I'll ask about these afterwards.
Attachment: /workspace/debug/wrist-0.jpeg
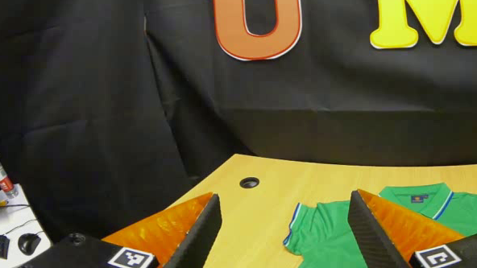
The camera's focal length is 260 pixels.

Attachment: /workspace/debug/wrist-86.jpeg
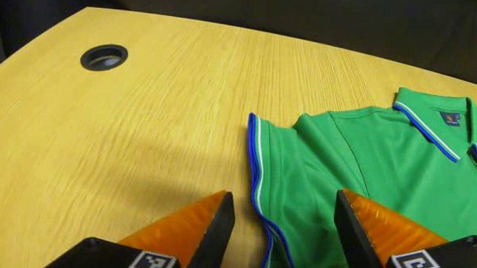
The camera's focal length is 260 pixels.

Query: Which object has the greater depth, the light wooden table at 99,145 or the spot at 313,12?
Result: the spot at 313,12
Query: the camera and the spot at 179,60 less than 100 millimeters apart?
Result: no
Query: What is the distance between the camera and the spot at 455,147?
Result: 198 millimeters
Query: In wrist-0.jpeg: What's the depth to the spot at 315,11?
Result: 521 millimeters
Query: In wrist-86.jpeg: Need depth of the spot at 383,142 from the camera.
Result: 201 millimeters
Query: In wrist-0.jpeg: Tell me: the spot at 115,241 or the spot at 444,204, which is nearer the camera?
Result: the spot at 115,241
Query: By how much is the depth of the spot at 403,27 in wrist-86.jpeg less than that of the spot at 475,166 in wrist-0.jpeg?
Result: 155 millimeters
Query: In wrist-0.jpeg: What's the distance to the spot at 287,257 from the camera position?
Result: 386 millimeters
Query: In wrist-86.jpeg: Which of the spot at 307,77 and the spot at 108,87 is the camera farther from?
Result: the spot at 307,77
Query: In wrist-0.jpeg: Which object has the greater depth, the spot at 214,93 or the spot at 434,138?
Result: the spot at 214,93
